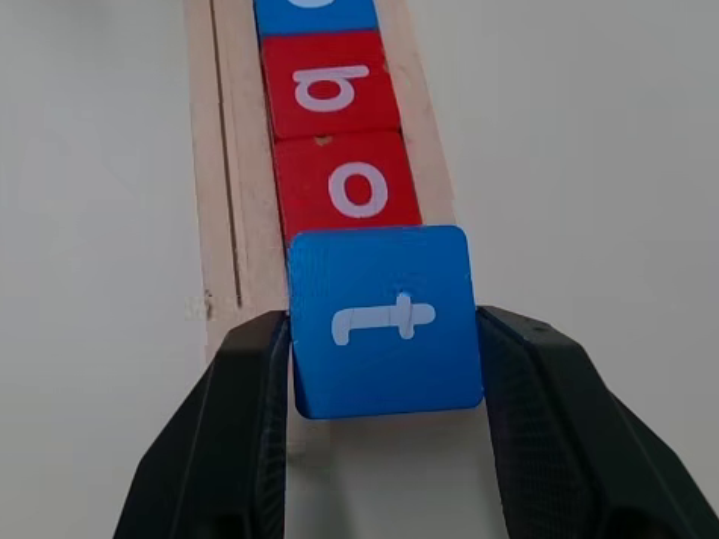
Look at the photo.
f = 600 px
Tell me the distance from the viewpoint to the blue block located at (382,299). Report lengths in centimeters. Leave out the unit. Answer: 9.8
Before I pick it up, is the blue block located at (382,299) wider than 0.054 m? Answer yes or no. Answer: no
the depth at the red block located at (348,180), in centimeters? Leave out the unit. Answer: 13.3
